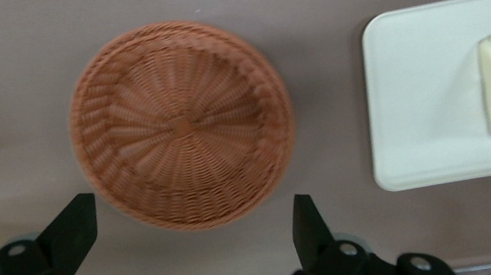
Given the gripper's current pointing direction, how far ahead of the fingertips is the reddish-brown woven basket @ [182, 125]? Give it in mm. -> 314 mm.
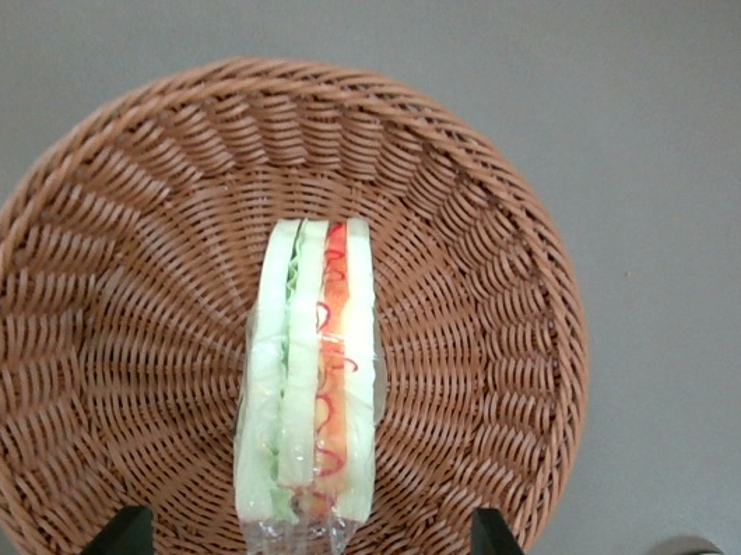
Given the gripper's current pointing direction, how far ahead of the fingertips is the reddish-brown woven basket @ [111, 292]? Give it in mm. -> 133 mm.
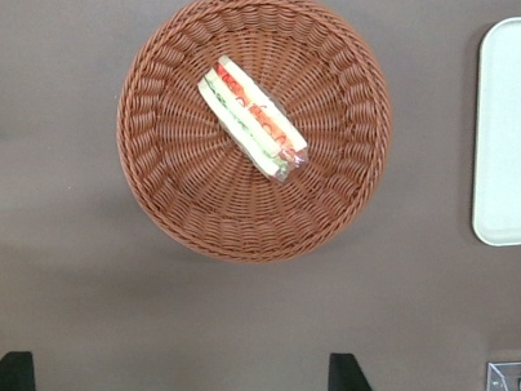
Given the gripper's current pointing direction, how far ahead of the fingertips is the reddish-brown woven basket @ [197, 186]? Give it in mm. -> 439 mm.
